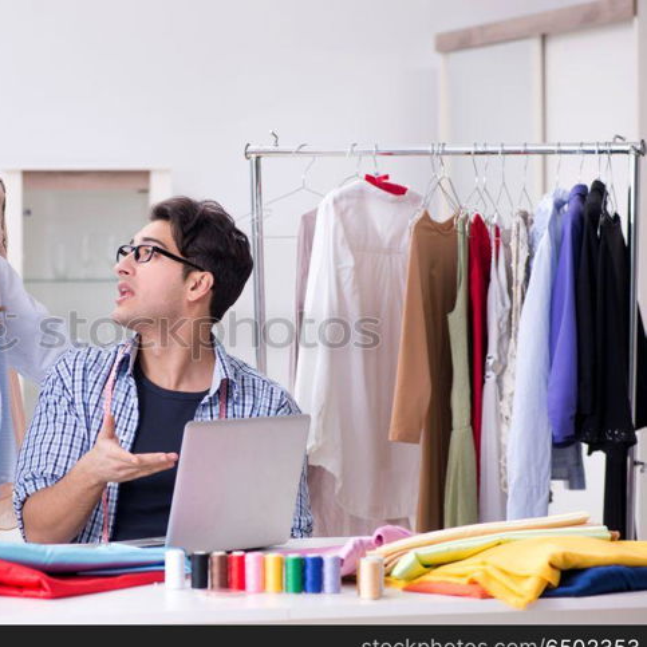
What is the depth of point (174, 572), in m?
3.733
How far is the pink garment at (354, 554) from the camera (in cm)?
391.8
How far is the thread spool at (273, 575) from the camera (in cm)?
371.7
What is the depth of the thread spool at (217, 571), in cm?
372.7
